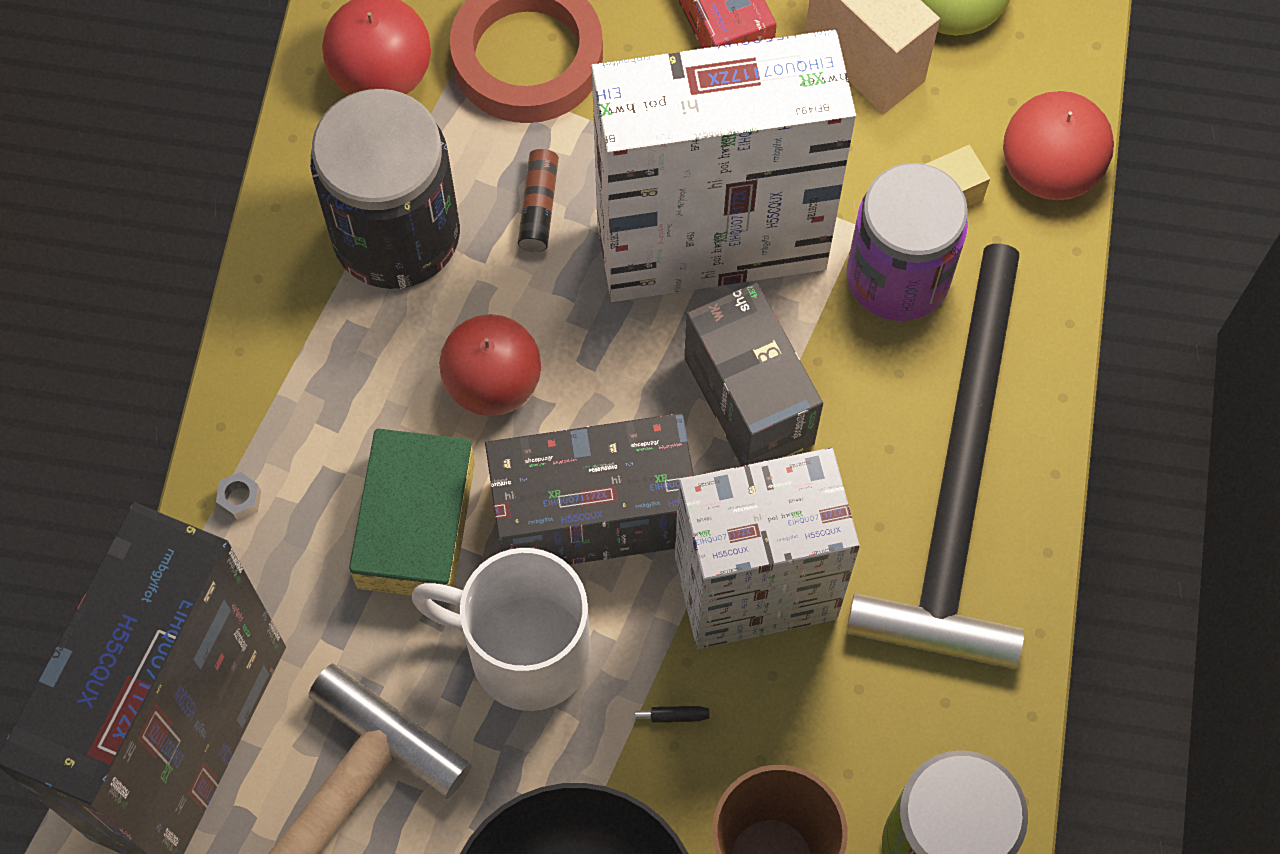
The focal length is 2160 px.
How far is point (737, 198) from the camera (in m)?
1.374
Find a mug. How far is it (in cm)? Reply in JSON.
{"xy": [519, 626], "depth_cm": 139.9}
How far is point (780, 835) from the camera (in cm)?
135.0
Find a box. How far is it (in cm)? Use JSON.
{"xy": [147, 689], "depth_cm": 116.4}
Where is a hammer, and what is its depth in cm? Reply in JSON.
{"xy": [367, 759], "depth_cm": 134.6}
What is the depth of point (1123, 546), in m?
2.322
